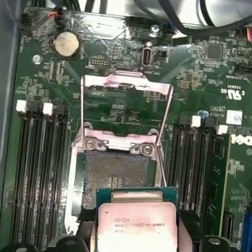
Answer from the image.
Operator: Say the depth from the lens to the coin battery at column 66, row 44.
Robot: That's 22.0 cm.
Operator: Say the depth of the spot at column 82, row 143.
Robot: That's 22.5 cm.
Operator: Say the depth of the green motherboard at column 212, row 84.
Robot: That's 23.1 cm.
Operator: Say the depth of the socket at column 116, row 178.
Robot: That's 22.7 cm.
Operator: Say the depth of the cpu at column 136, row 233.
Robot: That's 15.1 cm.
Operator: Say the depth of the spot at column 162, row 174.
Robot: That's 22.9 cm.
